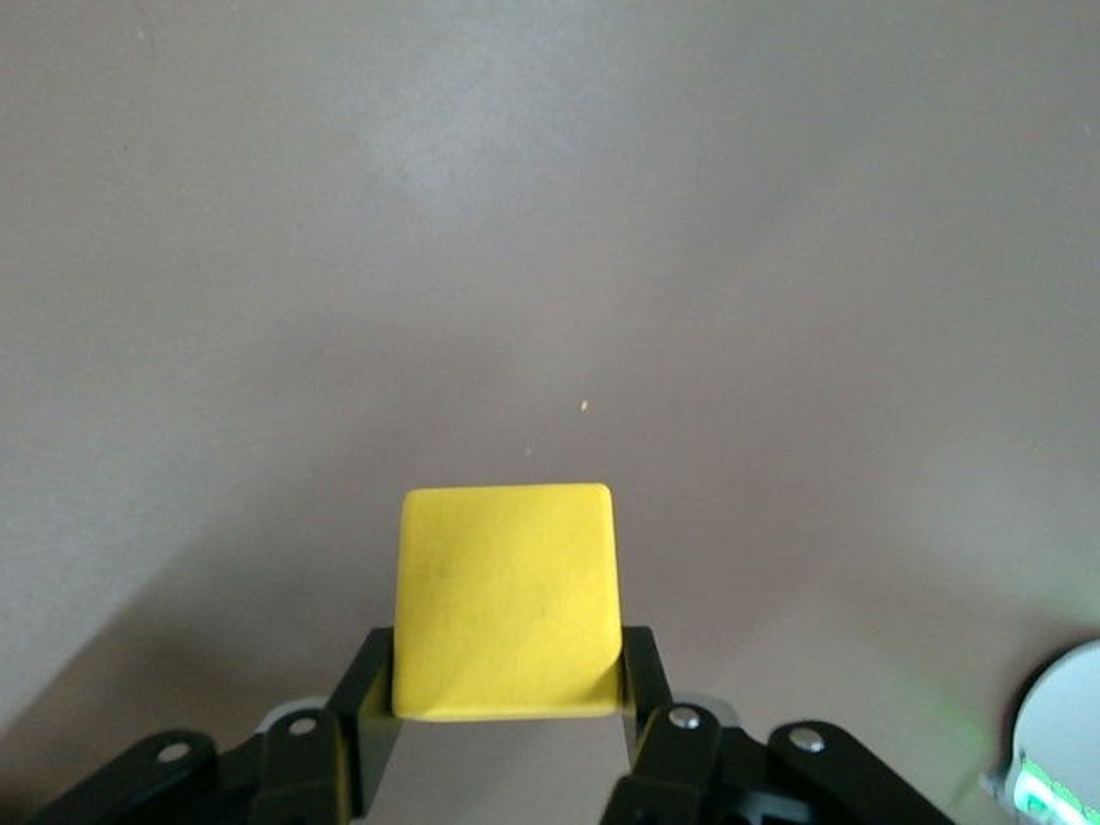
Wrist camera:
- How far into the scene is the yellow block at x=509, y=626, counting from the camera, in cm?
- 14.0 cm
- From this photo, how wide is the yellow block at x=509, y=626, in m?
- 0.047 m
